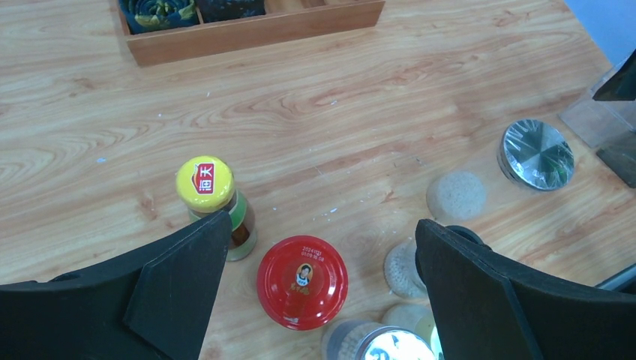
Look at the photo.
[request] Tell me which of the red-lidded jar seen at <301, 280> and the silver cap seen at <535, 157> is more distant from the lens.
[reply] The silver cap
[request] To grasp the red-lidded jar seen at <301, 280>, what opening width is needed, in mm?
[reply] About 65 millimetres
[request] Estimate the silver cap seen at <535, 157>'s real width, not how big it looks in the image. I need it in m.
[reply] About 0.07 metres
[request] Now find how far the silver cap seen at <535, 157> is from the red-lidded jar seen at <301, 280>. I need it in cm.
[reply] About 22 centimetres
